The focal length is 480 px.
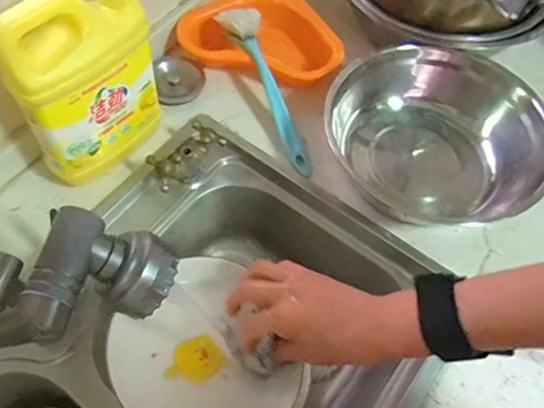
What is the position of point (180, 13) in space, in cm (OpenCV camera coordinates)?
(-13.1, -26.4, 66.3)

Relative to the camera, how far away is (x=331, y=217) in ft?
1.907

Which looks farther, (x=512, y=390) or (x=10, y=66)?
(x=512, y=390)

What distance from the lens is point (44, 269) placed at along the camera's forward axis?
0.725 ft

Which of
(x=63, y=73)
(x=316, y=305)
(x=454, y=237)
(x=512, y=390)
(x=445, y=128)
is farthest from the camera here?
(x=445, y=128)

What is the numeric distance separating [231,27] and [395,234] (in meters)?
0.335

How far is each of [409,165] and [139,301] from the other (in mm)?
460

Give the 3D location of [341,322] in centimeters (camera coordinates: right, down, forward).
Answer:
(5.1, 9.0, 36.7)

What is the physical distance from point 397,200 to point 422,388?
22.8cm

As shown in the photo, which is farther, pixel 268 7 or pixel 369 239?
pixel 268 7

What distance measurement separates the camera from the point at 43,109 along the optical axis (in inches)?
16.78

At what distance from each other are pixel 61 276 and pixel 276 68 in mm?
480

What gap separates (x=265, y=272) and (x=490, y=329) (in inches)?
6.76

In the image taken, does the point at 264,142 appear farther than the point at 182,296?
Yes

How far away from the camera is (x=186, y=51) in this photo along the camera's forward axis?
2.112 ft

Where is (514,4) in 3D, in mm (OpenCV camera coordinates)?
(285, -238, 625)

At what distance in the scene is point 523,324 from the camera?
313 mm

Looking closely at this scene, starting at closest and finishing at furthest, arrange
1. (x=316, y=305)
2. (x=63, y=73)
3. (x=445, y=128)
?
(x=316, y=305) < (x=63, y=73) < (x=445, y=128)

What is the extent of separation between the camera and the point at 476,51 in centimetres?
62.1

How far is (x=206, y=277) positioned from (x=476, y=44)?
0.441 m

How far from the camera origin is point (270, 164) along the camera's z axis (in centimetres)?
59.7

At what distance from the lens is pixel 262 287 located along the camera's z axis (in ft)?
1.338

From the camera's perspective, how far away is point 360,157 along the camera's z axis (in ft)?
2.020
